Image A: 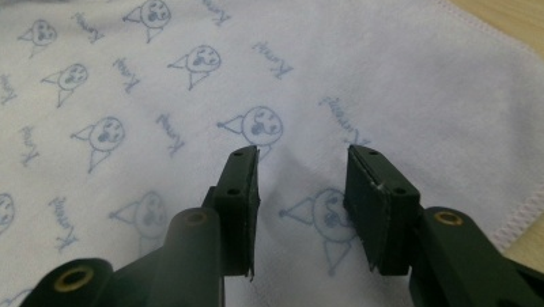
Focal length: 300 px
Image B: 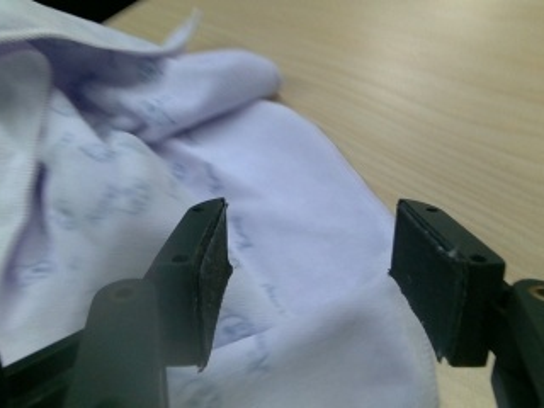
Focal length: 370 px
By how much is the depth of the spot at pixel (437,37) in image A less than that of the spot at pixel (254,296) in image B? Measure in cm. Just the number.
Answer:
6.1
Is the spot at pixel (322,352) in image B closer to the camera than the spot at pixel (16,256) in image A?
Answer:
no
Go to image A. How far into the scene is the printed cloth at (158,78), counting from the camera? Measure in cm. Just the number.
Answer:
15.4
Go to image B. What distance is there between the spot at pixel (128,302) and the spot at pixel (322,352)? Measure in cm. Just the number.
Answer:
11.8
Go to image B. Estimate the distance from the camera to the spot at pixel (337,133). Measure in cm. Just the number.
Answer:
24.7
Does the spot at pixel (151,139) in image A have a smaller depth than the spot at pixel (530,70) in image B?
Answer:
yes
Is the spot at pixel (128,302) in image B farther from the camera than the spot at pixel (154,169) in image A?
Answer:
no
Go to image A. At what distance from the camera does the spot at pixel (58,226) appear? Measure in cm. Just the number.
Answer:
12.8
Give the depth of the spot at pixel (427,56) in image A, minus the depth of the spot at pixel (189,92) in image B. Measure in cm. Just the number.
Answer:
-14.6
